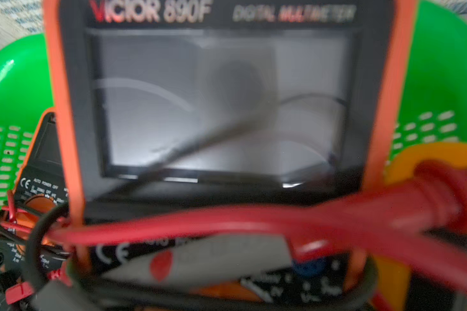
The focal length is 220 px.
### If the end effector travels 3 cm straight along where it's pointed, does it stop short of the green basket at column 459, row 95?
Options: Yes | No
Yes

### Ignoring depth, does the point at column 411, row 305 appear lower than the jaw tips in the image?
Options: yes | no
yes

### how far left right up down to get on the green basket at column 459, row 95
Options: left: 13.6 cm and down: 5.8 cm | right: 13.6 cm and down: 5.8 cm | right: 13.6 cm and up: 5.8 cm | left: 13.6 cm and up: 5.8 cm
right: 13.6 cm and up: 5.8 cm

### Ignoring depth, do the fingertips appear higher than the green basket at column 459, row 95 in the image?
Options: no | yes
no

